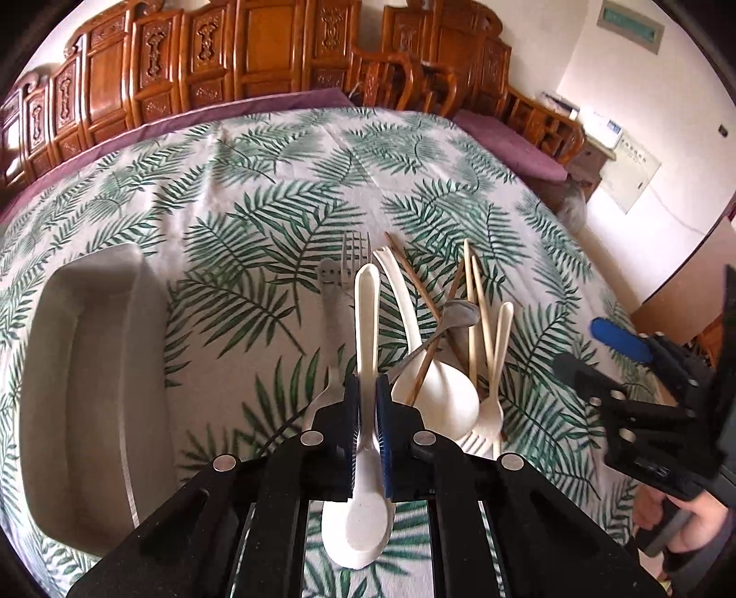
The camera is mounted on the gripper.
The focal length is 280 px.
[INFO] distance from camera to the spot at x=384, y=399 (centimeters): 10
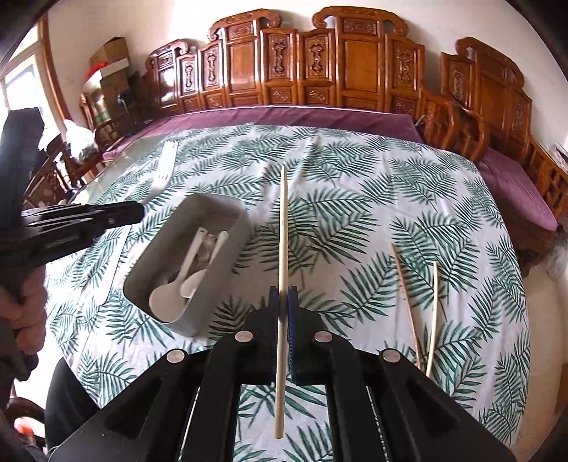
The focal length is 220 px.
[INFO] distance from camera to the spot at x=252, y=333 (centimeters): 8
